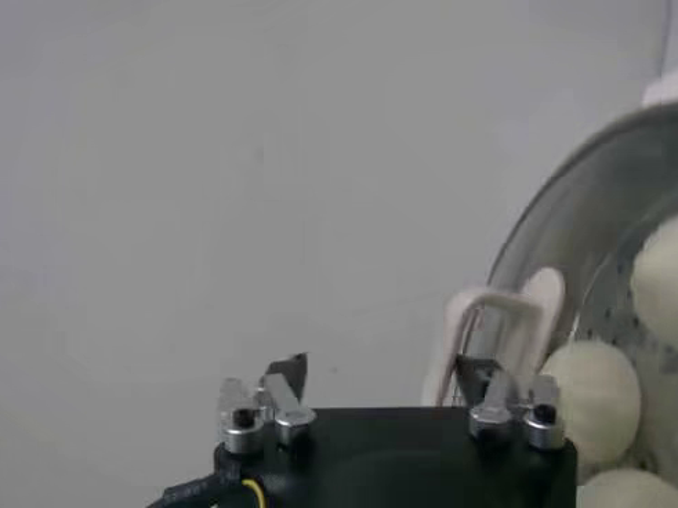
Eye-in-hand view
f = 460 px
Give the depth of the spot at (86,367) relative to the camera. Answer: 518 mm
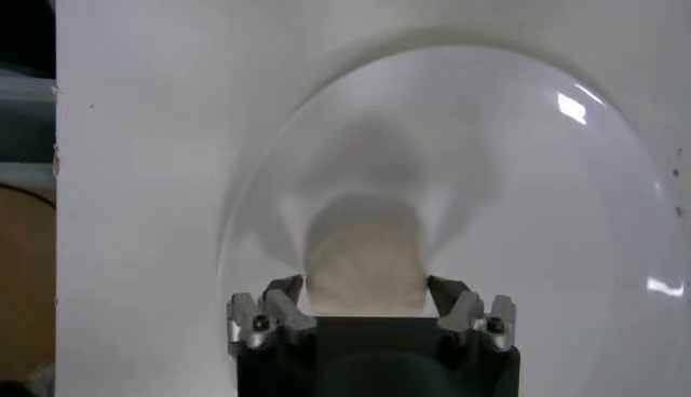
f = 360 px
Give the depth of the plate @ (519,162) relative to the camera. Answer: 257 mm
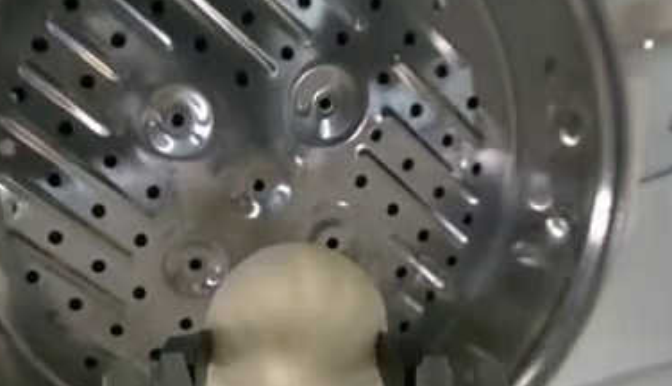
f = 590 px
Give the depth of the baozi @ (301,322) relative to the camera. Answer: 240 mm
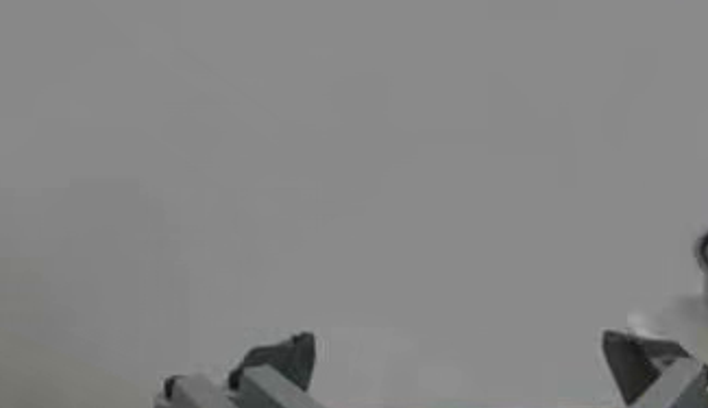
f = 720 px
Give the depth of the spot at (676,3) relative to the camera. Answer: 568 mm
